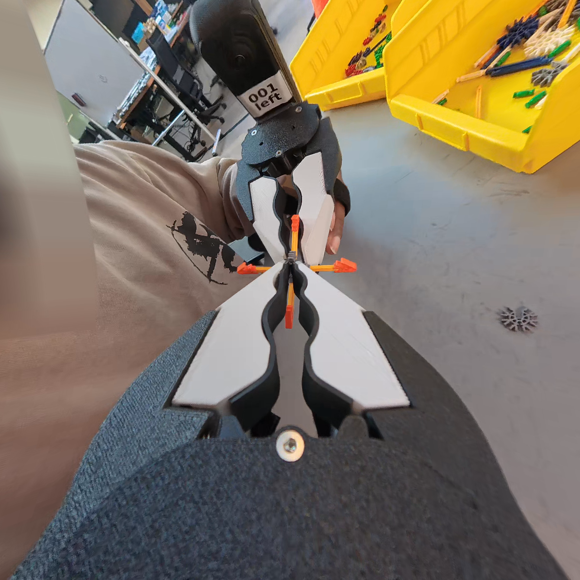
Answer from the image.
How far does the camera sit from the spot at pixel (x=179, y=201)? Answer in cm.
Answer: 39.1cm
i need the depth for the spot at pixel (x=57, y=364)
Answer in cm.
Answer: 20.2cm
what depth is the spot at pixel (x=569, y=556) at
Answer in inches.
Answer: 5.8in
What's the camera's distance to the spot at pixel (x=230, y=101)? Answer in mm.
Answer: 3432mm
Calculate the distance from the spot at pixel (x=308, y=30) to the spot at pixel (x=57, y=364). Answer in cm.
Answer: 354.4cm
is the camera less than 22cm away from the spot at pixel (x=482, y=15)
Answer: Nope
